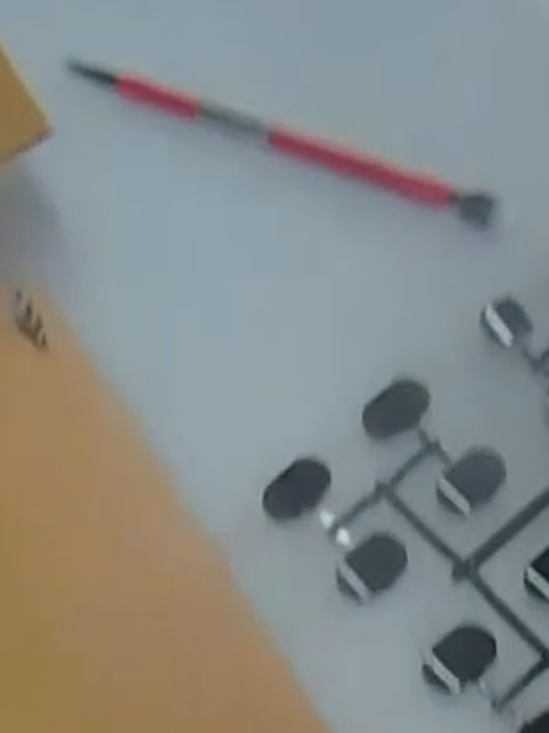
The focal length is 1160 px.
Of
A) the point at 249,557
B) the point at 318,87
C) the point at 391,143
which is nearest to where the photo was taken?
the point at 249,557

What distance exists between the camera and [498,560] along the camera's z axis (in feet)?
0.94

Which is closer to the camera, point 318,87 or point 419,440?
point 419,440

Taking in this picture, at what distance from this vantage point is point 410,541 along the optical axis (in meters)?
0.29

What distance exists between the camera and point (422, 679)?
0.27m

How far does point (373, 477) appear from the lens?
11.90 inches

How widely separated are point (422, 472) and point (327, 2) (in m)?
0.16

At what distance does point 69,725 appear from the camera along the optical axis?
0.30 meters

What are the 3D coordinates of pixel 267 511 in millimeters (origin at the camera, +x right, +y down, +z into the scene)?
(-2, 37, 299)

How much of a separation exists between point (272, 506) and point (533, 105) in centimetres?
24.0

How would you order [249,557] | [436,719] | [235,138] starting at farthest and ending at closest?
[235,138] → [249,557] → [436,719]

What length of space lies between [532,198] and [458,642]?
0.949 feet

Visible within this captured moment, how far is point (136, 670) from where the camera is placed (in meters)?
0.30

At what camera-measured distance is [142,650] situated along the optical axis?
306 millimetres

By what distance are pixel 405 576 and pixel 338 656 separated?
0.085ft

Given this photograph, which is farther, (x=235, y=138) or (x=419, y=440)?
(x=235, y=138)

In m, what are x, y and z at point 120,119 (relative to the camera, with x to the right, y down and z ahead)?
(-0.046, -0.073, 0.364)

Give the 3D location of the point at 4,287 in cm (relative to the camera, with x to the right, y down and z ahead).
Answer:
(-7.2, -2.1, 32.1)

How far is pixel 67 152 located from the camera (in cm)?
36.1

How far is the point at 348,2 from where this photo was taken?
38.6 centimetres

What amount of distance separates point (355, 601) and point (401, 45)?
8.39 inches

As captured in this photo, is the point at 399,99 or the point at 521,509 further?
the point at 399,99

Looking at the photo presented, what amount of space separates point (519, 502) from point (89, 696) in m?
0.12
